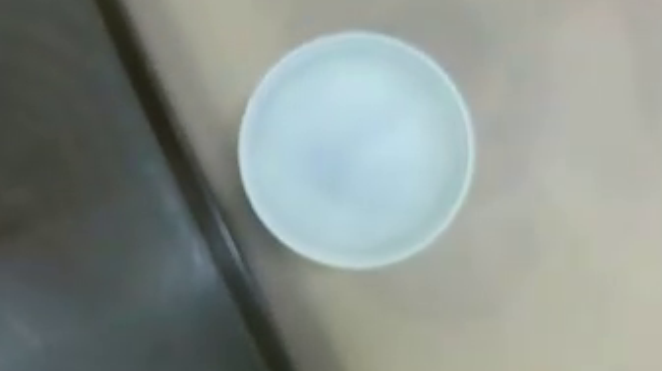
The loose white bowl measures 11 centimetres across.
